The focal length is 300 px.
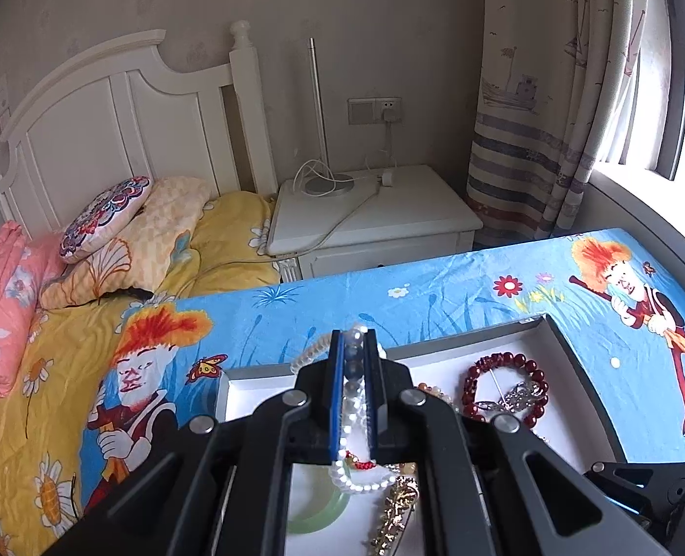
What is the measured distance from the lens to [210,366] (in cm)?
26.5

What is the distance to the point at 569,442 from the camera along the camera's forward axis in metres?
0.163

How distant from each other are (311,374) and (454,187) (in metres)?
1.108

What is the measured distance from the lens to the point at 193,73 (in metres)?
0.671

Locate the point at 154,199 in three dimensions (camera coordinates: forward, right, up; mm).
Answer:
(744, -557, 224)

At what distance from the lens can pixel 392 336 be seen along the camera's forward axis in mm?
278

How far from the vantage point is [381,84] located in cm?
80.2

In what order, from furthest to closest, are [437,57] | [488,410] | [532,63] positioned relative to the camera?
1. [437,57]
2. [532,63]
3. [488,410]

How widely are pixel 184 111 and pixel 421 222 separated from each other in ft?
2.591

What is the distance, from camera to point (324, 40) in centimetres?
69.3

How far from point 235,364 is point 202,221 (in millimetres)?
663

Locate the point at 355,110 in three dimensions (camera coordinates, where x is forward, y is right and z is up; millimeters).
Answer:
(852, 37, 532)

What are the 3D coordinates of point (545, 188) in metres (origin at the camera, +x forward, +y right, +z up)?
(0.606, 0.507, 0.220)

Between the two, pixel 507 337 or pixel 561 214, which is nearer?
pixel 507 337

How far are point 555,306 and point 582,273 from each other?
0.091 meters

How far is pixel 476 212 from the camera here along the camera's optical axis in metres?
0.762

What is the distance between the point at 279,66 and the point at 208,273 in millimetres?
642

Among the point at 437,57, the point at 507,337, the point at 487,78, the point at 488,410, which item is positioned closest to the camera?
the point at 488,410

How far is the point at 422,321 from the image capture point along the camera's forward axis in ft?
0.939

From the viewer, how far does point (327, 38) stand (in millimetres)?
689

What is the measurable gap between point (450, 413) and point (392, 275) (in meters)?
0.276

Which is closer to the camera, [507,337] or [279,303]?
[507,337]

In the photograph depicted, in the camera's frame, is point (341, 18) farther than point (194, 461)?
Yes
